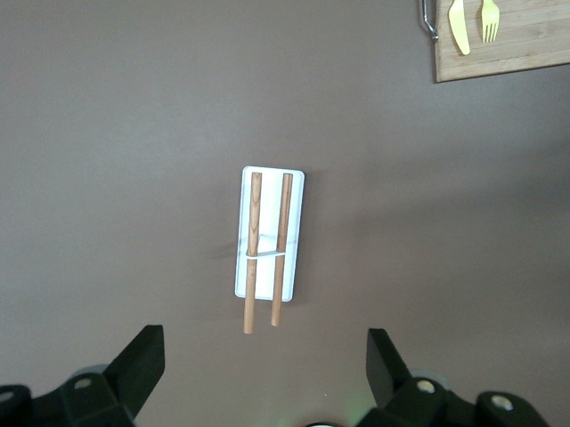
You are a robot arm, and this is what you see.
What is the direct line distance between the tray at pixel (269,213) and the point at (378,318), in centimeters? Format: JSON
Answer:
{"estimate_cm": 28.7}
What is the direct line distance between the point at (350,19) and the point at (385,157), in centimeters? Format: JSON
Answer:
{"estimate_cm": 22.9}
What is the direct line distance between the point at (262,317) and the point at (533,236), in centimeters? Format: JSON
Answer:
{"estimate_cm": 51.1}
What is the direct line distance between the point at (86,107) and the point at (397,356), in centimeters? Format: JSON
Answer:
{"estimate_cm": 63.8}
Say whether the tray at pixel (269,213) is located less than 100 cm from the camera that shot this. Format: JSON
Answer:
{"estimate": true}
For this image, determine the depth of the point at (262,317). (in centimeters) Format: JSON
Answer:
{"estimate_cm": 64.6}
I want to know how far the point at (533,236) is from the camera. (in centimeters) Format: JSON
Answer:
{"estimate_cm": 61.2}
